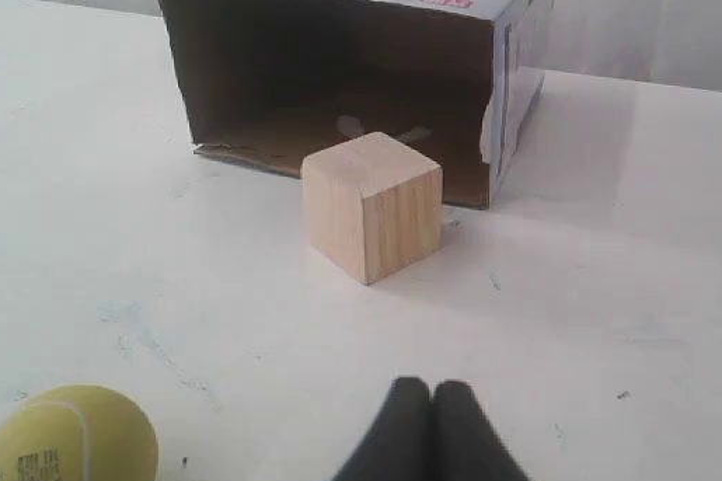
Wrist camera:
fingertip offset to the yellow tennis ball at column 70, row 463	left: 12.2 cm; down: 8.1 cm; forward: 9.9 cm
